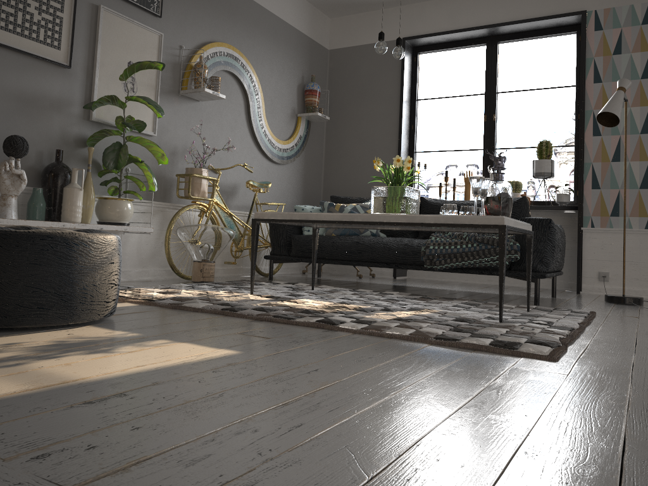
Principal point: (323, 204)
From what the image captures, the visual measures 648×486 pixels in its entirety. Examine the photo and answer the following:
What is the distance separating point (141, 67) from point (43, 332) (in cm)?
237

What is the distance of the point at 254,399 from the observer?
1.21m

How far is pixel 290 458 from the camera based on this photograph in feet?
2.92

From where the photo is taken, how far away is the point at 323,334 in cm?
211

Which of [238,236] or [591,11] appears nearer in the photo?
[238,236]

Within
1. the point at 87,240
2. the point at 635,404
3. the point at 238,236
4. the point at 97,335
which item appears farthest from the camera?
the point at 238,236

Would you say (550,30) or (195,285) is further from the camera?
(550,30)

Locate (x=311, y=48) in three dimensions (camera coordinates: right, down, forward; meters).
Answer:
(-0.15, -1.75, 6.28)

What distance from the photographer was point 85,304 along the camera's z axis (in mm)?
1999

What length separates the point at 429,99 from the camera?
618 cm

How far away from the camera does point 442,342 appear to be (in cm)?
200

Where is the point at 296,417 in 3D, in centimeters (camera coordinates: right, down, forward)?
(-5, 42, 110)

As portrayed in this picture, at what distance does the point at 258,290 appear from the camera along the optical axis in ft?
11.8

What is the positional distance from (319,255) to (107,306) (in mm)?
2487

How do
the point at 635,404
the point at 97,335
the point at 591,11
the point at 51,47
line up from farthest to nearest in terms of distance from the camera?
the point at 591,11 > the point at 51,47 > the point at 97,335 > the point at 635,404

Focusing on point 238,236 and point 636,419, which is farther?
point 238,236

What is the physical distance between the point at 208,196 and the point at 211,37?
1.37 m

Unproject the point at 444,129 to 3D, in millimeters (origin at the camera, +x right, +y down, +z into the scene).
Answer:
(8198, -5123, 38073)

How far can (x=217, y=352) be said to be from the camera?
5.53 ft

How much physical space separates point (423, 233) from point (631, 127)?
2136mm

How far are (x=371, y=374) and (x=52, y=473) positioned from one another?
0.87 m

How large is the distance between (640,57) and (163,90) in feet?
13.6

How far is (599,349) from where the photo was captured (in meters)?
2.08
